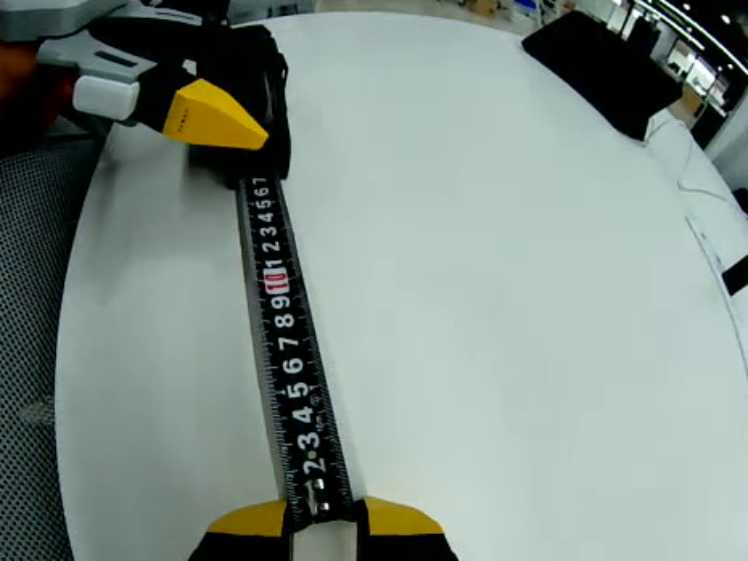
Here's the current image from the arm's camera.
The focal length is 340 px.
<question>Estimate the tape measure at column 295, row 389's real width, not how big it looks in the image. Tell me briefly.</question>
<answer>2.3 centimeters, roughly.</answer>
